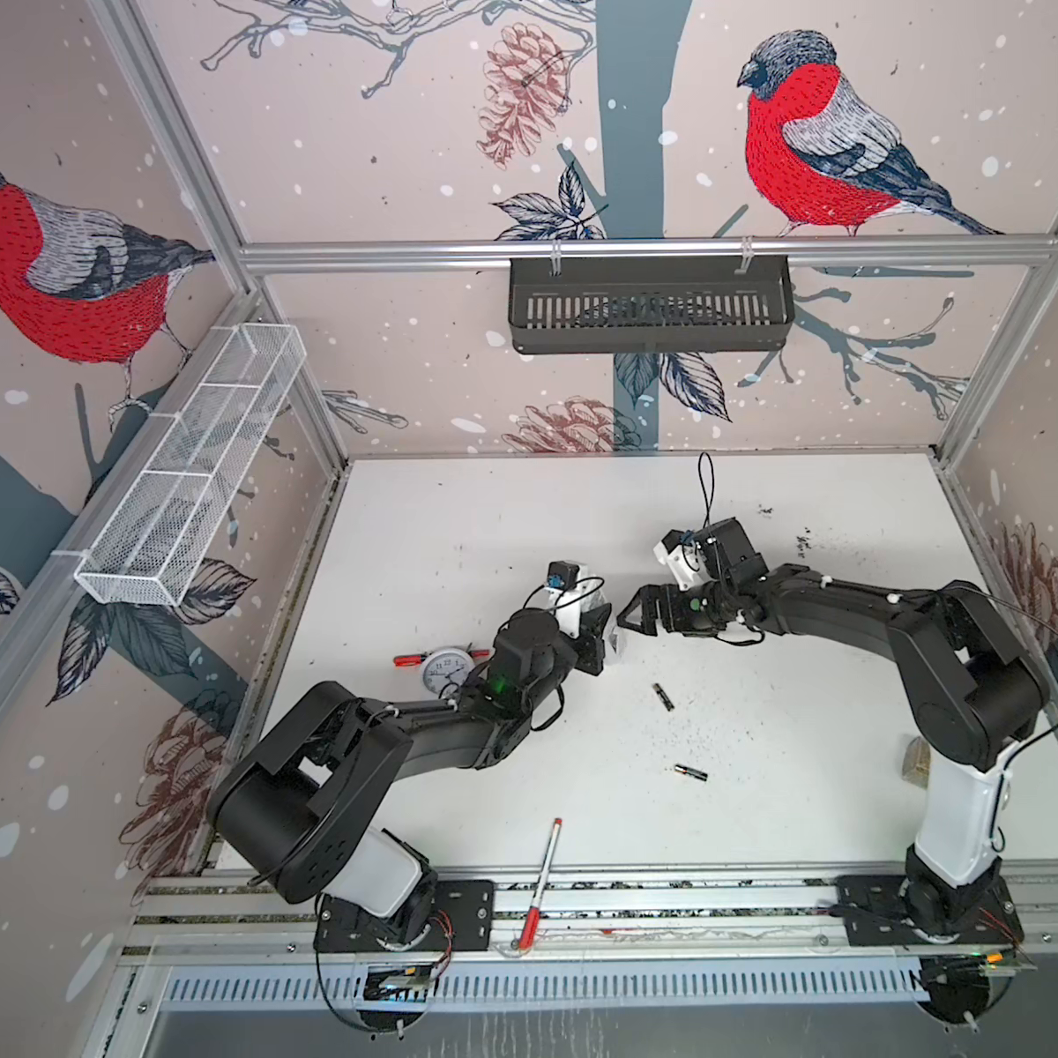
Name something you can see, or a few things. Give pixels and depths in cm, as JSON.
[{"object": "white wire mesh shelf", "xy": [215, 437], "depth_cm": 84.4}]
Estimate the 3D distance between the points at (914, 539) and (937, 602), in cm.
60.1
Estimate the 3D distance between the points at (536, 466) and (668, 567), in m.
0.472
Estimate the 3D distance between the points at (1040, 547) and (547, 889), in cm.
88.1
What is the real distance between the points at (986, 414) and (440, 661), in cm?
104.3
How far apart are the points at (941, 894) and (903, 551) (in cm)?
56.9
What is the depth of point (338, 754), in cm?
50.8
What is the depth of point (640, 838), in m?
0.806
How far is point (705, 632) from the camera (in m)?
0.883
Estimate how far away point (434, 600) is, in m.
1.067
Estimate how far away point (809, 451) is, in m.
1.281
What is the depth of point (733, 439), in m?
1.267
